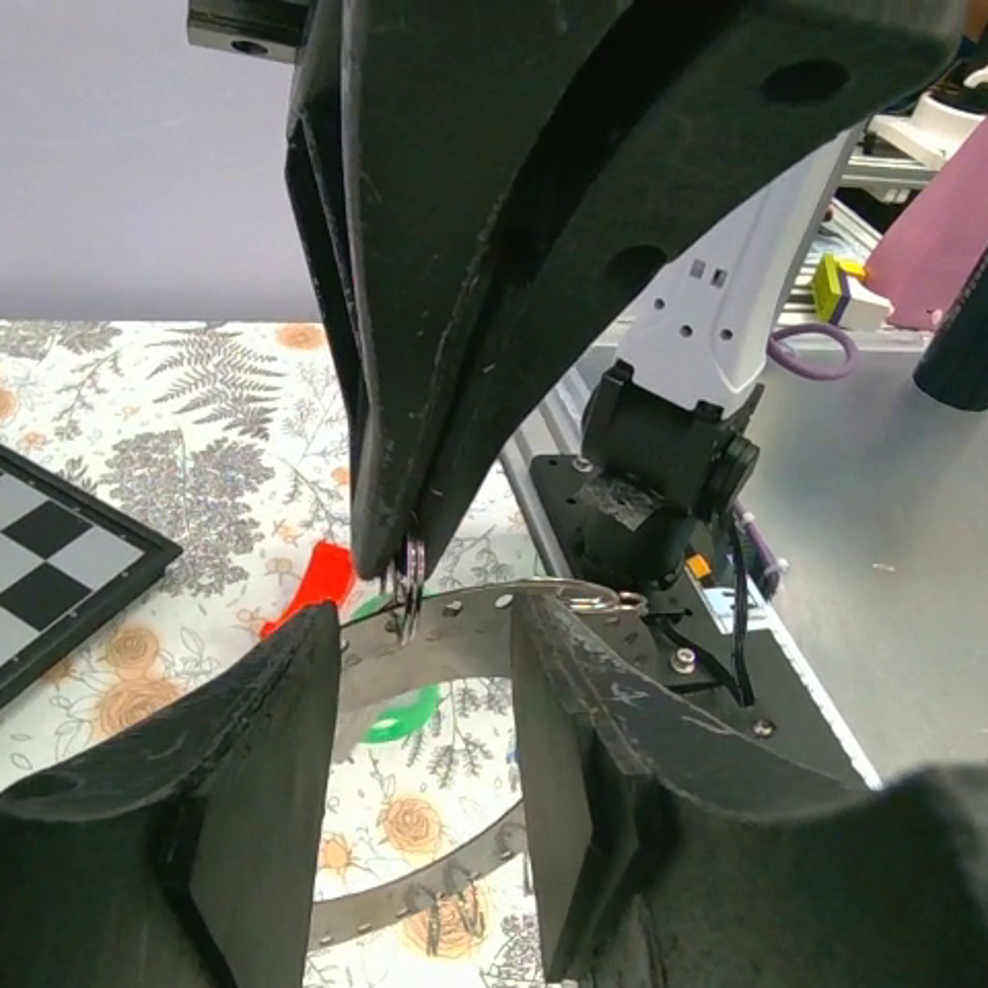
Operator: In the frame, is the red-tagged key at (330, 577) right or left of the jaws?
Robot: left
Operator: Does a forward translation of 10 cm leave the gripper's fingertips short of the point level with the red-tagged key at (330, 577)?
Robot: Yes.
